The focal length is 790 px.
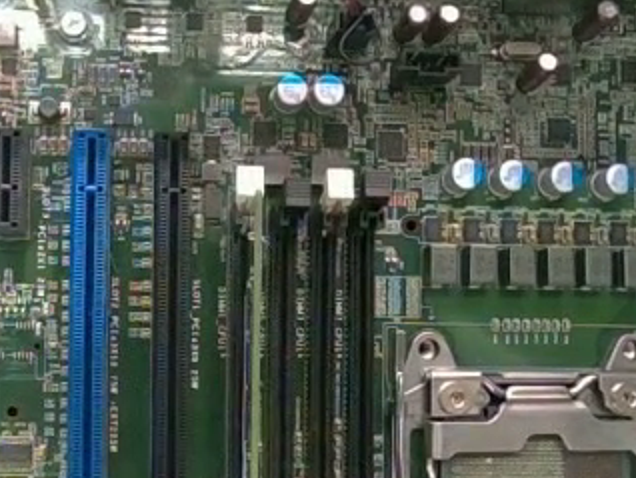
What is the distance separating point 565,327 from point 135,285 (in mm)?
115

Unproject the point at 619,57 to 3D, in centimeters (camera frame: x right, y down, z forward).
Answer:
(8.1, -4.9, 23.3)

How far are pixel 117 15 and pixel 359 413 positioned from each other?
0.397 ft

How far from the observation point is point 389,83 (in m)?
0.22

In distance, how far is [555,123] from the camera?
226 mm

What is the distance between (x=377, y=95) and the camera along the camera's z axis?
21.7cm

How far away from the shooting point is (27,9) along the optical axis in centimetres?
20.2

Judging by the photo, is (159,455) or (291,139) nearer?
(159,455)

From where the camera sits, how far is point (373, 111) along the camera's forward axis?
8.52 inches

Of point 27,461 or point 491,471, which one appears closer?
point 27,461

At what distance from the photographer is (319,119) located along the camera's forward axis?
0.21 metres

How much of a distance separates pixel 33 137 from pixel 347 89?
0.273 ft

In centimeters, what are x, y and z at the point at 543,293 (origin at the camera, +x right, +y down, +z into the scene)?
(5.9, 1.5, 21.9)

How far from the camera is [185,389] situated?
19.6cm

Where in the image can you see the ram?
(257,393)

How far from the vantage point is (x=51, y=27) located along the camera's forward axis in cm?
20.3

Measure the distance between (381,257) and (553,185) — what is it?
0.05m
